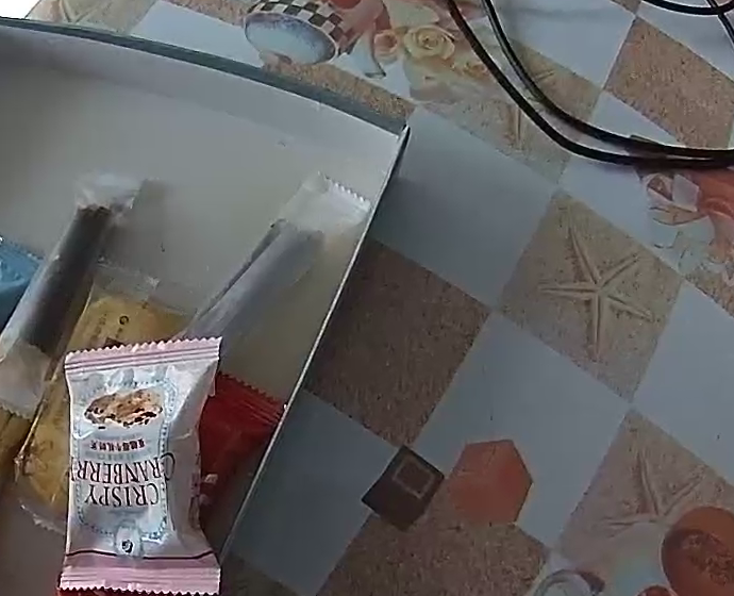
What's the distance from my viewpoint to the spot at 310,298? 233 millimetres
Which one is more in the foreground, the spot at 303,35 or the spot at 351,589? the spot at 351,589
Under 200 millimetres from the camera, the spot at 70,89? no
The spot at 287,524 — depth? 214 millimetres
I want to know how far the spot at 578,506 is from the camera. 222 millimetres
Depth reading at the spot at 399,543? 215 millimetres
